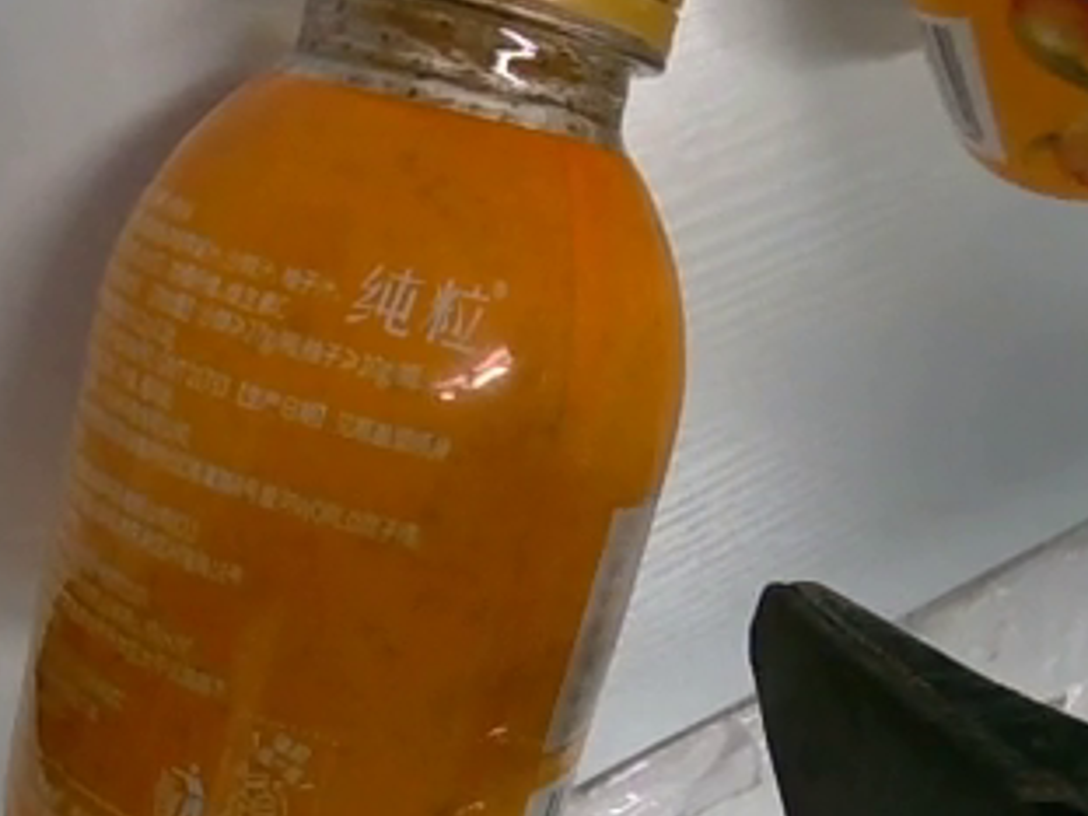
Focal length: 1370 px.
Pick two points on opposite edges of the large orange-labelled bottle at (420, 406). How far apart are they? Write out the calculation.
Physical span ≈ 5.9 cm
Edge pixels: (91, 341), (667, 456)
Apparent span = sqrt((667 - 91)^2 + (456 - 341)^2) = 587 px
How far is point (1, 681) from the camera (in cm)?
19.2
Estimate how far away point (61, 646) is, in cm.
13.3
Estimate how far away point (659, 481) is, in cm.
14.0
